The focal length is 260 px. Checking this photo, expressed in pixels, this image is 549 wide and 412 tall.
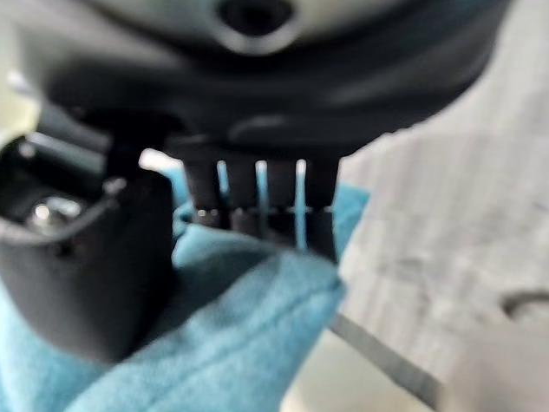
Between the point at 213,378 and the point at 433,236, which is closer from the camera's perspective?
the point at 213,378

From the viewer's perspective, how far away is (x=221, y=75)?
55mm

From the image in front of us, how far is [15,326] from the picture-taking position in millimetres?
73

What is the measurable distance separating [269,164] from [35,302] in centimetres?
7.3

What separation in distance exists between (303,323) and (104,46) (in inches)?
3.38

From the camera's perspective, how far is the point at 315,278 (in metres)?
0.088

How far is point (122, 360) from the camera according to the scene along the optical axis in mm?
72

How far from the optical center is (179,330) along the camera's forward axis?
0.074 m

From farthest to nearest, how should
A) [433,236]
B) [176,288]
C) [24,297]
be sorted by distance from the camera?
[433,236] > [176,288] > [24,297]

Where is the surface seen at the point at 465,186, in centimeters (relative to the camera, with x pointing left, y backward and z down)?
(-41.4, -57.1, -4.1)

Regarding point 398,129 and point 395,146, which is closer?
point 398,129

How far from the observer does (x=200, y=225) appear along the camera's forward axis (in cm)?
10.2

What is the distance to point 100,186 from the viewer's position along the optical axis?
6.1cm

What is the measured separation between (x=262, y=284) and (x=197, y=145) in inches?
1.81

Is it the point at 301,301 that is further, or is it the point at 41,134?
the point at 301,301

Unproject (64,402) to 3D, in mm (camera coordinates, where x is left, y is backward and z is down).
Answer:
(60, -72, 56)

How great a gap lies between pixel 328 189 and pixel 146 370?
8.5 cm

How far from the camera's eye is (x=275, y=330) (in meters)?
0.080

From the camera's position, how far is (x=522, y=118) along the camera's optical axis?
49.8 cm

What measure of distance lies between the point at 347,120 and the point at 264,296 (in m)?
0.055

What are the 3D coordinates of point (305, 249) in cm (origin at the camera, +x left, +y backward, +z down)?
(-1.2, -9.9, 1.7)

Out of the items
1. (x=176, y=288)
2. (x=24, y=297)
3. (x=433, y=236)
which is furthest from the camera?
(x=433, y=236)

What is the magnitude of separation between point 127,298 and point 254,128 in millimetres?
55
